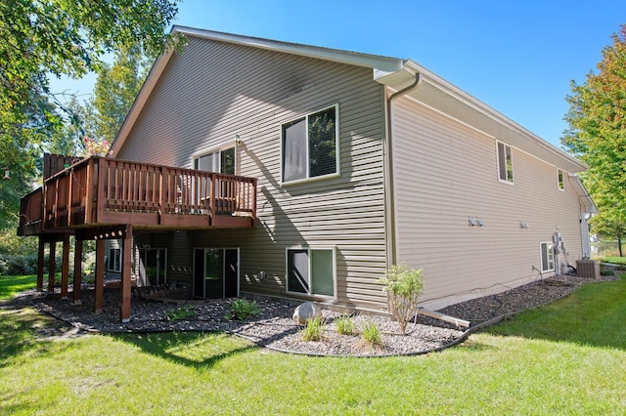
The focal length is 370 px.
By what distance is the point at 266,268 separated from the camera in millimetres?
8695

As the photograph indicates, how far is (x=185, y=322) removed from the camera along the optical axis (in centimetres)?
646

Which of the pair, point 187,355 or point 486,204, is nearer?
point 187,355

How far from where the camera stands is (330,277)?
7297 millimetres

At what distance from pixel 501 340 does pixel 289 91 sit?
654 cm

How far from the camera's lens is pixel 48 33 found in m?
6.92

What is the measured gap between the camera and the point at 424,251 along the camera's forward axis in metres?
7.14

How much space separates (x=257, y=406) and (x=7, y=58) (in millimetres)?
6760

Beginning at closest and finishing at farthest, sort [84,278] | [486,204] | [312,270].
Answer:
[312,270]
[486,204]
[84,278]

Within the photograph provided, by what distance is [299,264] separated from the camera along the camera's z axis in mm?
7914

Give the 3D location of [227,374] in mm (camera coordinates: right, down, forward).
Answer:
(-949, 1848, 4055)

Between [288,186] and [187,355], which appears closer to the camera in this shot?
[187,355]

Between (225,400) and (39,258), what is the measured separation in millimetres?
12216

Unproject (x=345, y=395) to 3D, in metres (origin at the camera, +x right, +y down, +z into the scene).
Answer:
(0.31, 1.77, 3.43)

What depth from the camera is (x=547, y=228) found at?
1335 centimetres

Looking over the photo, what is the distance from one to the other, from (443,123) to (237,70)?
5.72m

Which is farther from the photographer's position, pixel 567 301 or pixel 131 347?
pixel 567 301

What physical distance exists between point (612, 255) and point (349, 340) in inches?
1260

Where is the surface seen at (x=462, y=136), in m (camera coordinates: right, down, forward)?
(3.68, -1.77, 9.03)

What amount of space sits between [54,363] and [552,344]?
6.62 m

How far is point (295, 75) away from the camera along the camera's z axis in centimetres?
840

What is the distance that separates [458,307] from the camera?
7574 millimetres

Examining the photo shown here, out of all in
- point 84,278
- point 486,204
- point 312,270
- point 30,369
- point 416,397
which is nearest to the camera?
point 416,397
